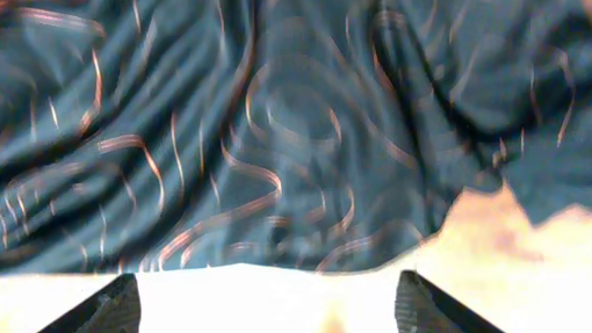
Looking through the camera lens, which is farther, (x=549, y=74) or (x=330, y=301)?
(x=330, y=301)

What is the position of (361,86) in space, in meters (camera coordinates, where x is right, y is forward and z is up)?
(0.037, 0.220, 0.046)

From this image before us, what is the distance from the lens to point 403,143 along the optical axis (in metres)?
0.237

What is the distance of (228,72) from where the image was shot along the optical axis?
21.3 centimetres

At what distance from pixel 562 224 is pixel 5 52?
1.207ft

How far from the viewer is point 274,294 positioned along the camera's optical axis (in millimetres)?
288

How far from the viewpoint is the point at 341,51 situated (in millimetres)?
211

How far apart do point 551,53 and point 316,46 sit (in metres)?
0.129

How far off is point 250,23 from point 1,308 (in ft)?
0.993

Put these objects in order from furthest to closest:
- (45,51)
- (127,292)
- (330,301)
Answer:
(330,301) → (45,51) → (127,292)

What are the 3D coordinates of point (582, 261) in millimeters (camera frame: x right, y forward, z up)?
(202, 283, -67)

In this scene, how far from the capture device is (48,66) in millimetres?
206

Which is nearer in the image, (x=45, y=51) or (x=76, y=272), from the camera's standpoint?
(x=45, y=51)

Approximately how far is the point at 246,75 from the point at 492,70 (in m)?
0.139

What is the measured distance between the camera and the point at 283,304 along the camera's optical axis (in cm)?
29.3

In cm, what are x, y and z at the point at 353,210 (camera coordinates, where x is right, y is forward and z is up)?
(3.8, 25.7, -3.0)

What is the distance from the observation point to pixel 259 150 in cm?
23.5

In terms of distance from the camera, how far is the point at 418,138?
0.778ft

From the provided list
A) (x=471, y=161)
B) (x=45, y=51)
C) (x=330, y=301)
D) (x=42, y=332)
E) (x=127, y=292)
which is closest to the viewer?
(x=42, y=332)

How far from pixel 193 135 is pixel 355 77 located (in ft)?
0.337

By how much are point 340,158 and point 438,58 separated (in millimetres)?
79

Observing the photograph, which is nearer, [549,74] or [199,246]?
[549,74]

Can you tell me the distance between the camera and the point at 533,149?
23.8 cm
